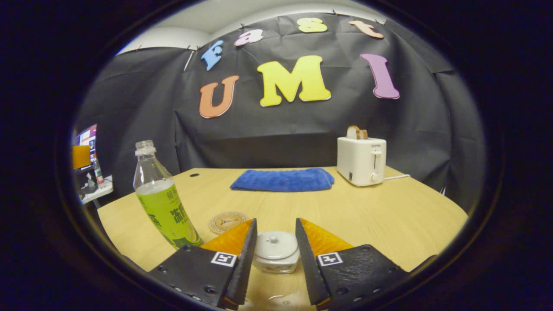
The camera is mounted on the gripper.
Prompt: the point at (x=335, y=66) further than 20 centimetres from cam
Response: Yes.

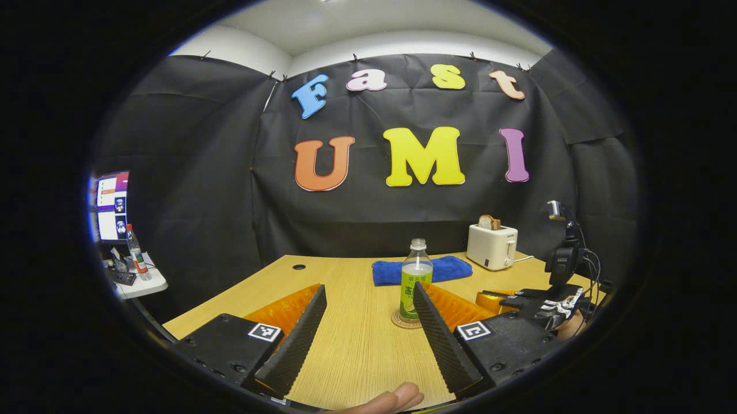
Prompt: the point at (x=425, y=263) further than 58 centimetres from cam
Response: No.

